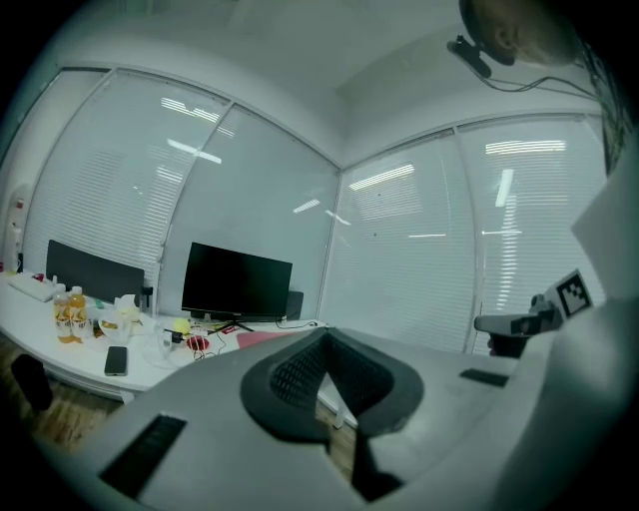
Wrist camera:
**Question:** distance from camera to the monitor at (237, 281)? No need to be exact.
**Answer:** approx. 0.79 m

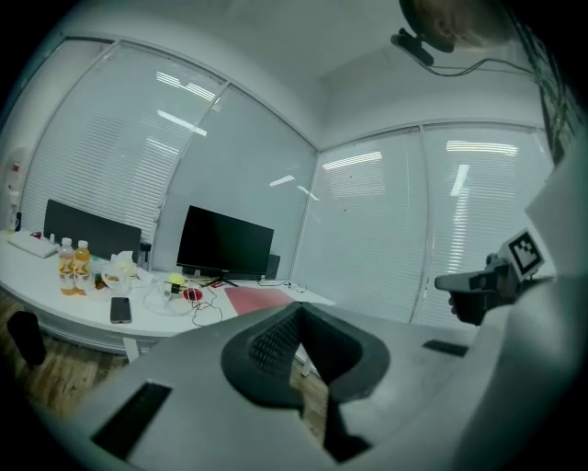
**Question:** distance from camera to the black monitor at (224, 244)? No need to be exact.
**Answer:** approx. 0.84 m

